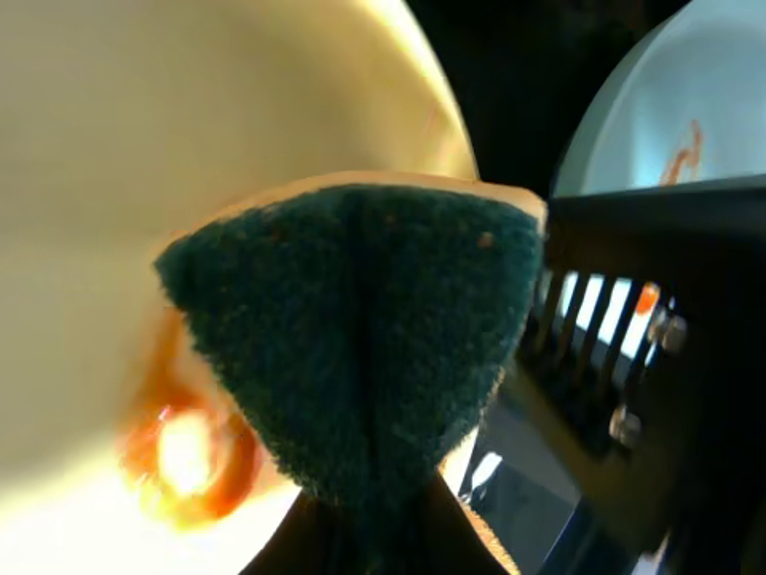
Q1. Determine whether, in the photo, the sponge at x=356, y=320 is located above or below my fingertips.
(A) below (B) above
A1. B

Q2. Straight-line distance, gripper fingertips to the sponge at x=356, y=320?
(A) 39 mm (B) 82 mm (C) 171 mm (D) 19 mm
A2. A

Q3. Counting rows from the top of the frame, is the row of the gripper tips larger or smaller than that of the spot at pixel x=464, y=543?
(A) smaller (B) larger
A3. A

